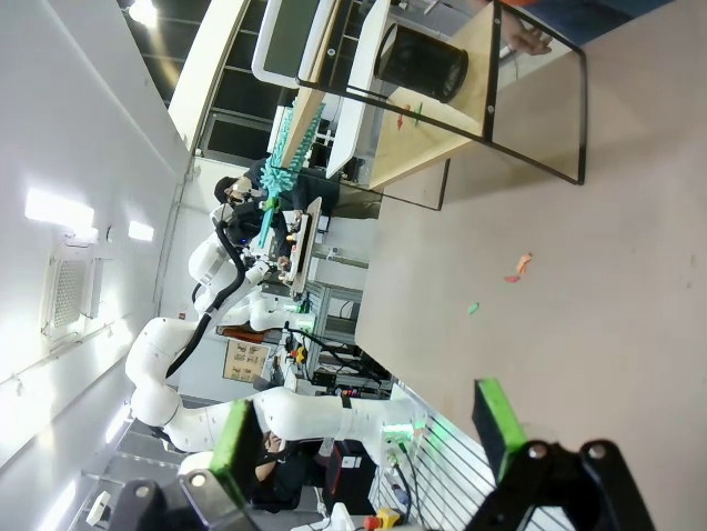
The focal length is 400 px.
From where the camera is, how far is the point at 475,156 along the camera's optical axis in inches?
28.23

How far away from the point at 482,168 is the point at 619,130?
0.32m

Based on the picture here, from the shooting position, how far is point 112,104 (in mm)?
2556

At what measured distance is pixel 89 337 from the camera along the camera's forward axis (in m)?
2.97

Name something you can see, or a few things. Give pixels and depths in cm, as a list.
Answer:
- shelf [476, 76]: 42.0 cm

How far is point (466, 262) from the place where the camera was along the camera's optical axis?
26.72 inches

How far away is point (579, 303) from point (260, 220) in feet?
2.56

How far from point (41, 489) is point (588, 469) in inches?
136.64

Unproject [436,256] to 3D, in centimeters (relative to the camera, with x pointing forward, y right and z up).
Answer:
(79.6, 16.8, 1.9)

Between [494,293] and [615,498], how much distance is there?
0.54 m

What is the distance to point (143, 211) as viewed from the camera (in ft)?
13.08

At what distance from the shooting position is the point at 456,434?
0.81 m

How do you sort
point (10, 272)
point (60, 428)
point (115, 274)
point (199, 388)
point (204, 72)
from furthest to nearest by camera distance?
point (199, 388), point (204, 72), point (115, 274), point (60, 428), point (10, 272)

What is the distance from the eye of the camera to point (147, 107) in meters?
3.29

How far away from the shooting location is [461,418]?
590mm

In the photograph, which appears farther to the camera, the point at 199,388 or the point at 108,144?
the point at 199,388

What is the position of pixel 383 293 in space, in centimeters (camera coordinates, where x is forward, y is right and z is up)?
(104.2, 7.8, -7.4)

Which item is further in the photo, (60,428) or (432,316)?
(60,428)
